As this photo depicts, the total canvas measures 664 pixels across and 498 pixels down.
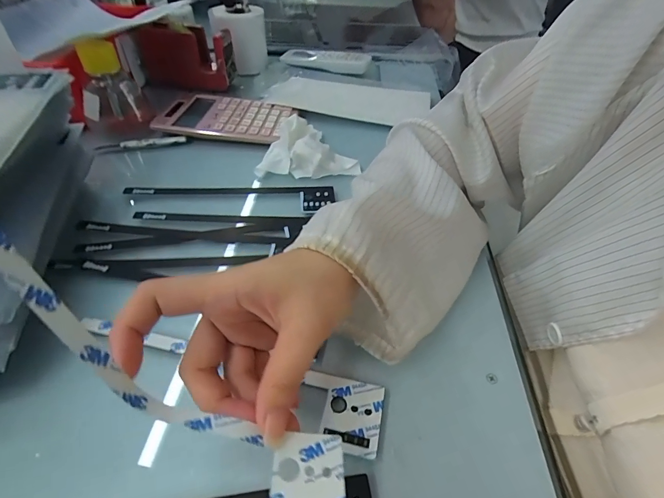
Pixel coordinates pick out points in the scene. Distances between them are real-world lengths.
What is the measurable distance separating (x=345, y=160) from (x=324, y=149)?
28mm

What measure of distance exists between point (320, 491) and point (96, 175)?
1.521ft

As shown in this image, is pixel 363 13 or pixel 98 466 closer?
pixel 98 466

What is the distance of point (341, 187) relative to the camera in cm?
40.3

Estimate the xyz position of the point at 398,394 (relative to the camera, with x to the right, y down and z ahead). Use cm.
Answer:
(4.5, 9.9, 24.9)

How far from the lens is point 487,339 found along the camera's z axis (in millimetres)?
278

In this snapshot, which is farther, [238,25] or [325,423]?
[238,25]

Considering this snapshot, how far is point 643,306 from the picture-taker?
20.5 centimetres

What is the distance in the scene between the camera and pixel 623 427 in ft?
0.691

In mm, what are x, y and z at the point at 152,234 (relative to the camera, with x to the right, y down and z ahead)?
(-169, -14, 342)

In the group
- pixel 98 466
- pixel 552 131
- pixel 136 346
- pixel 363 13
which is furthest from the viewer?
pixel 363 13

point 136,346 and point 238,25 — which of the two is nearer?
point 136,346

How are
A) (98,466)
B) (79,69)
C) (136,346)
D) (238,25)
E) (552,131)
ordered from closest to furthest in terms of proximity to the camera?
(136,346)
(98,466)
(552,131)
(79,69)
(238,25)

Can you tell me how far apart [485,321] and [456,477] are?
4.58 inches

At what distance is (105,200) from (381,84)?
459 millimetres

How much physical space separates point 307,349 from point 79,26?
77.4cm

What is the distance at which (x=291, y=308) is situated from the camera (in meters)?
0.193

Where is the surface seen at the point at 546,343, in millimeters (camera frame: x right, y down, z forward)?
(167, 74, 283)

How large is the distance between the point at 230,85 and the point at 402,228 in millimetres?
471

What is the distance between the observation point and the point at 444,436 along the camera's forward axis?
23.0cm

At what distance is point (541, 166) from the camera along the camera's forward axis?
0.283 meters

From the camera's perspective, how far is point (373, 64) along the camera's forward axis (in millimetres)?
637

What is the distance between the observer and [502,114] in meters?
0.287
